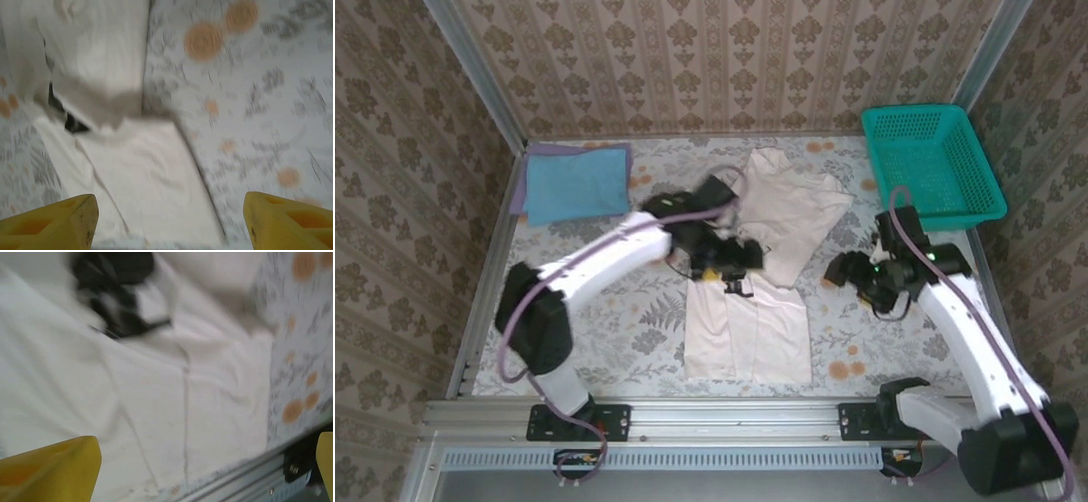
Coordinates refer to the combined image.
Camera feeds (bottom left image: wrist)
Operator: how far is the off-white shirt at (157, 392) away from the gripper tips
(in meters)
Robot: Approximately 0.157 m.
